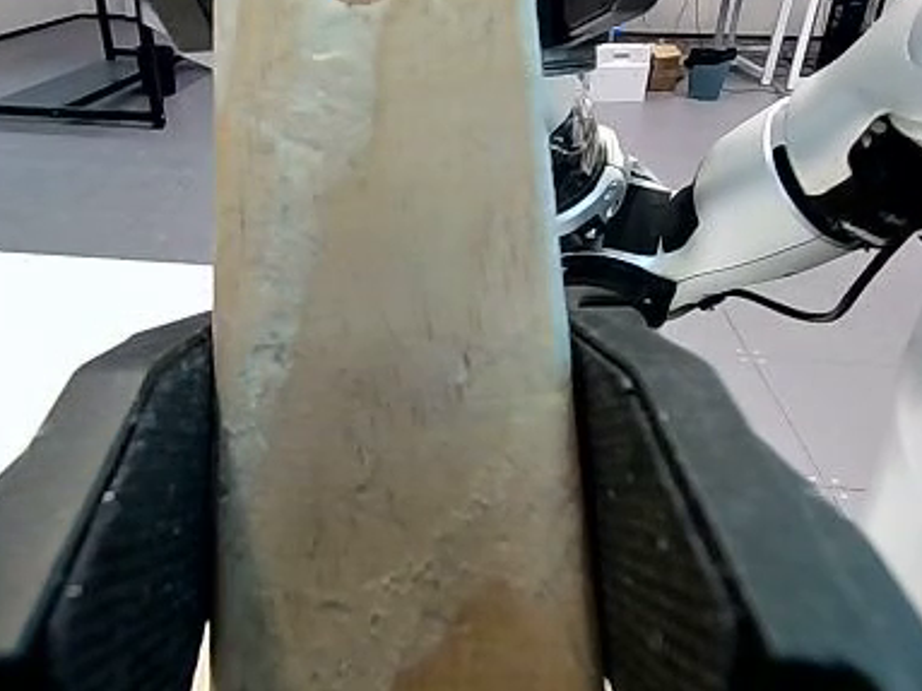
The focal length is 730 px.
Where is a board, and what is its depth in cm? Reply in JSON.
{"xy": [408, 648], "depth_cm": 7.1}
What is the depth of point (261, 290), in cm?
7.7
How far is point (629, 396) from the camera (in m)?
0.07
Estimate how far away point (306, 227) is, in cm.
7.7
